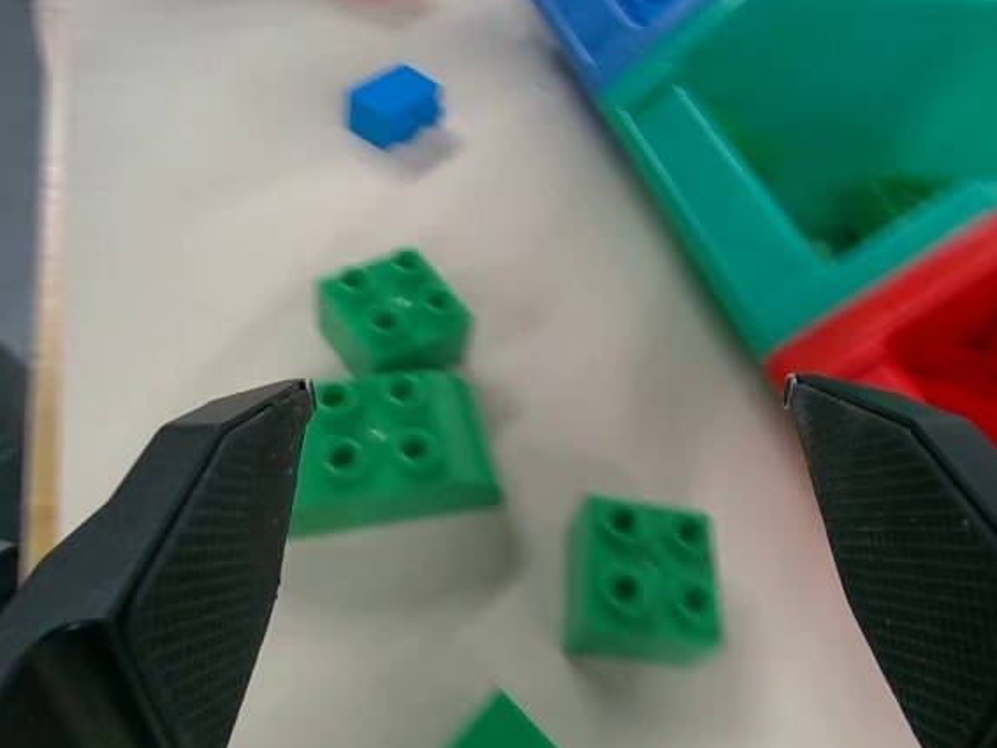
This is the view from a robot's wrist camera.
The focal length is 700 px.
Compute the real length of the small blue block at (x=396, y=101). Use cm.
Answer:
3.8 centimeters
